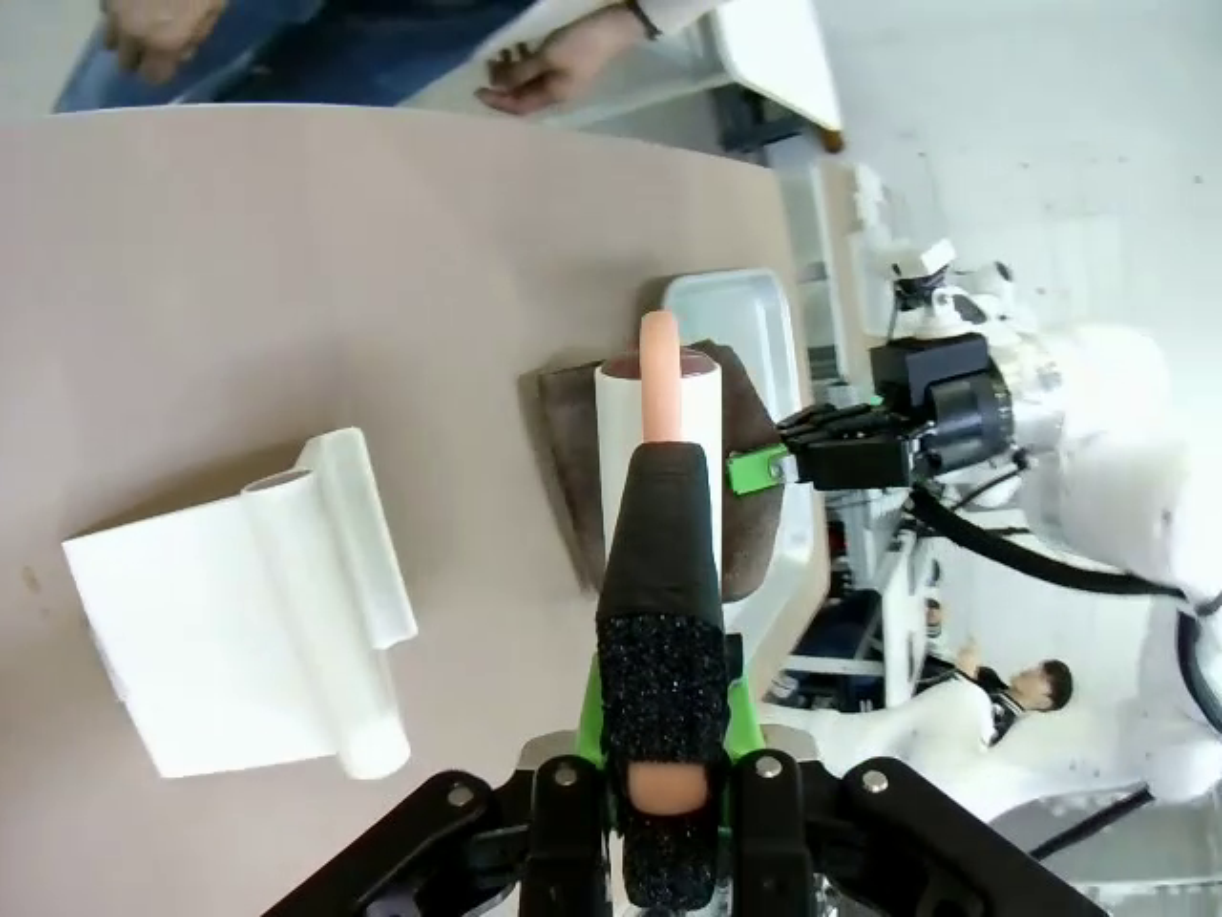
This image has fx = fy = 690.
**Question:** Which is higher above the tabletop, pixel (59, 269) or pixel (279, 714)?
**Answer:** Of pixel (59, 269) and pixel (279, 714), pixel (279, 714) is higher.

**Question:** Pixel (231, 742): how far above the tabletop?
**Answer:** Pixel (231, 742) is 1.4 inches above the tabletop.

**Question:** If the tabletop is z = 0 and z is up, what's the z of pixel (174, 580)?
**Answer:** Measured up from the tabletop, pixel (174, 580) is at 1.4 inches.

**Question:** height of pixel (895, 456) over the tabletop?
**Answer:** Pixel (895, 456) is 8.2 inches above the tabletop.

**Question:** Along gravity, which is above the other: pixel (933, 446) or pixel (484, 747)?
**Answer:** Of pixel (933, 446) and pixel (484, 747), pixel (933, 446) is higher.

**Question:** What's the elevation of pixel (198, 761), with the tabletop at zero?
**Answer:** Relative to the tabletop, the height of pixel (198, 761) is 0.8 inches.

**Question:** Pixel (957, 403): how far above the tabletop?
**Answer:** Pixel (957, 403) is 9.6 inches above the tabletop.

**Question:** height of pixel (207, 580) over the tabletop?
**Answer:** Measured up from the tabletop, pixel (207, 580) is at 1.8 inches.

